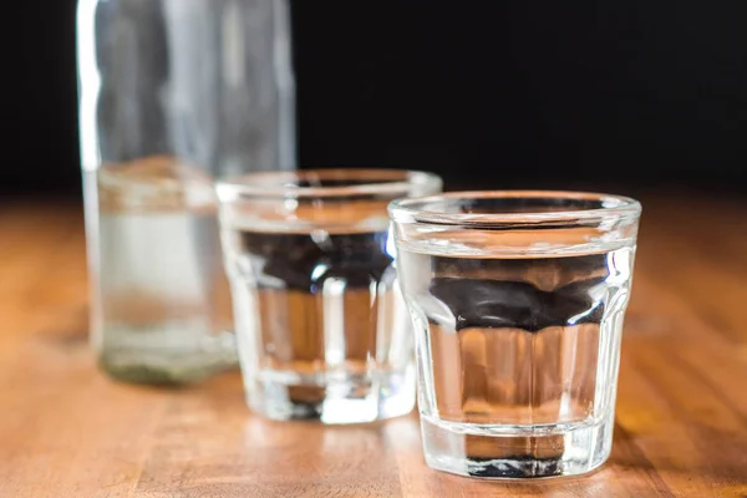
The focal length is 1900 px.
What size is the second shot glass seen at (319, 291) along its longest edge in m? About 0.060m
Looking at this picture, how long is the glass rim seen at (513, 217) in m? About 0.052m
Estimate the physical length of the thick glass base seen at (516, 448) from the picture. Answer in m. About 0.039m
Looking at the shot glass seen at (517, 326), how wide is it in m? About 0.059m
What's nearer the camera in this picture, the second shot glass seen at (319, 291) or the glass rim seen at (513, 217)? The glass rim
